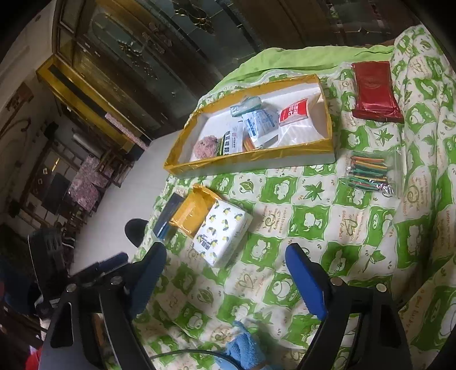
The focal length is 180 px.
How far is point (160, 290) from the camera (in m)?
0.229
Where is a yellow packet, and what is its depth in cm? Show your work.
Pixel: (193, 210)
Endpoints: (181, 229), (209, 189)
Size in pixels = √((209 − 181)² + (229 − 189)²) = 49 px
Physical size ≈ 7.2 cm
Depth = focal length × physical size ÷ size in pixels = 180 × 7.2 ÷ 49 = 26.4 cm
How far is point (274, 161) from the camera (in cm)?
21.4
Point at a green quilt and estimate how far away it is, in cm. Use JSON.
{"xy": [368, 238], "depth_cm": 11.9}
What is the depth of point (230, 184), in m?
0.261
